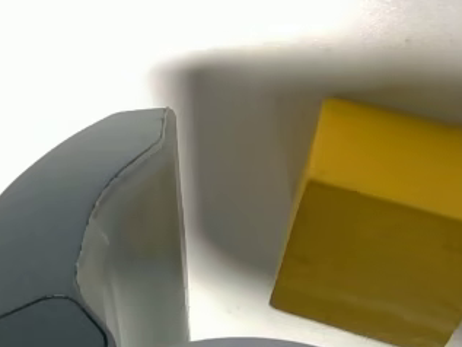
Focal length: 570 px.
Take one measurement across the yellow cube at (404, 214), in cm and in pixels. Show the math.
Physical size: about 5.3 cm
Edge pixels: (373, 337), (429, 119)
Apparent size = sqrt((429 - 373)^2 + (337 - 119)^2) = 225 px
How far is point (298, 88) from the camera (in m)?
0.145
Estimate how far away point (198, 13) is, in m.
0.142
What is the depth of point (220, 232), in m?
0.181
